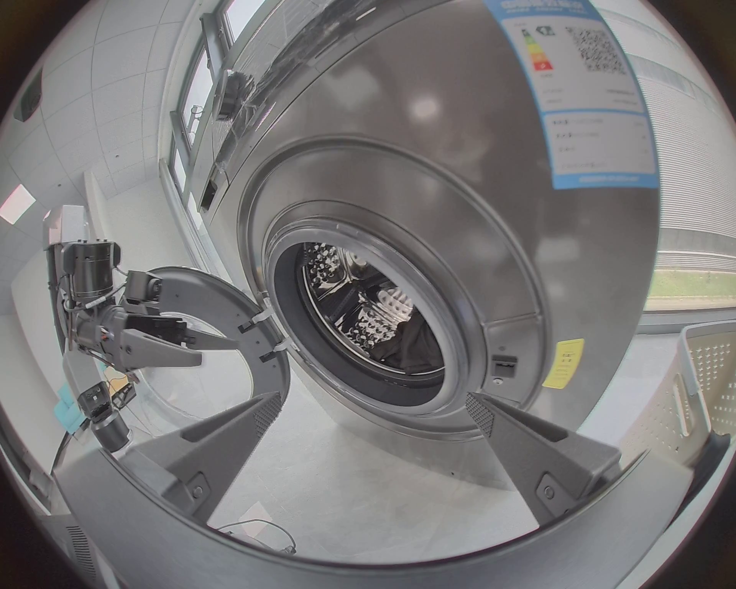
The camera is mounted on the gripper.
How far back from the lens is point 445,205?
Roughly 10.8 cm.
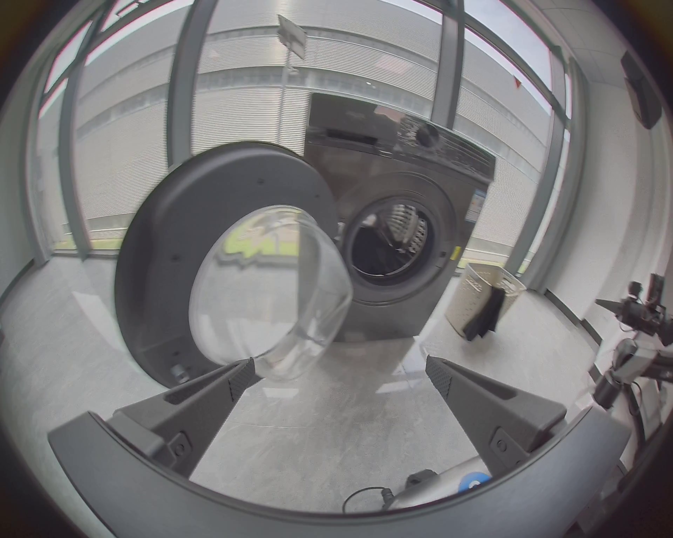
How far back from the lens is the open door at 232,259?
Roughly 20.0 cm.
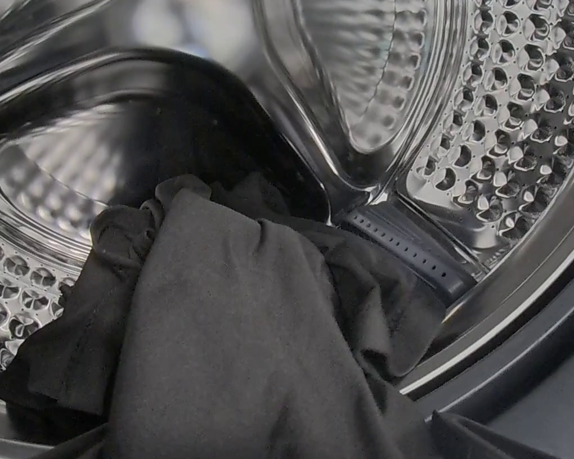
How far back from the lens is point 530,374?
Roughly 8.5 cm.
